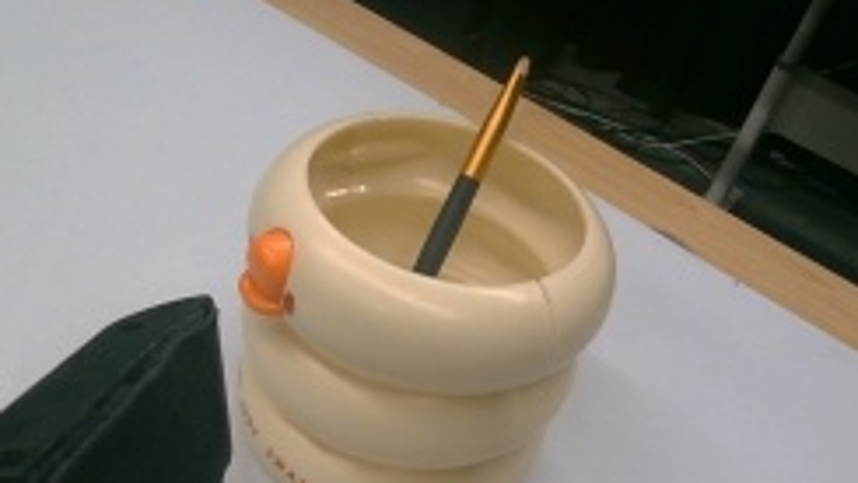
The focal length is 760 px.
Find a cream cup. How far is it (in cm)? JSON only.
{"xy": [425, 327], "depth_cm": 17.9}
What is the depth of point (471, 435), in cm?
20.3
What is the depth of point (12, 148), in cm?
31.8
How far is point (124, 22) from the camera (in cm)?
41.6
